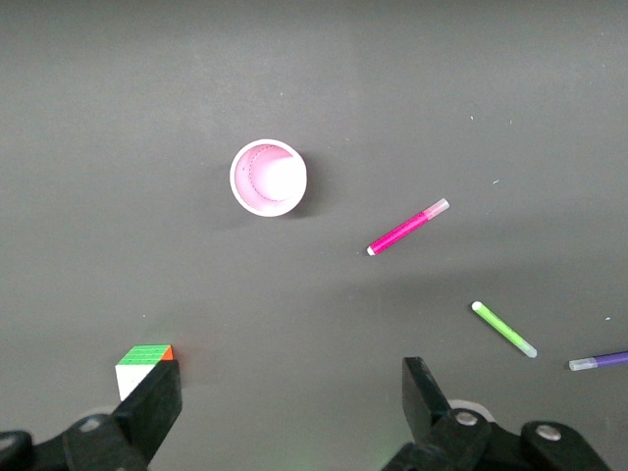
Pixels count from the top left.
The surface at (39, 116) lies at a distance from the surface at (482, 108) of about 61.4 centimeters.
The z-distance from the camera to the surface at (482, 108) is 51.8 centimeters.
Of the surface at (565, 324) and the surface at (549, 16), the one farther from the camera is the surface at (565, 324).
Measured point to point, the surface at (107, 422) and the surface at (601, 126) are 65.0 centimeters apart.
Of the pair the surface at (208, 82) and the surface at (107, 422), the one farther out is the surface at (208, 82).
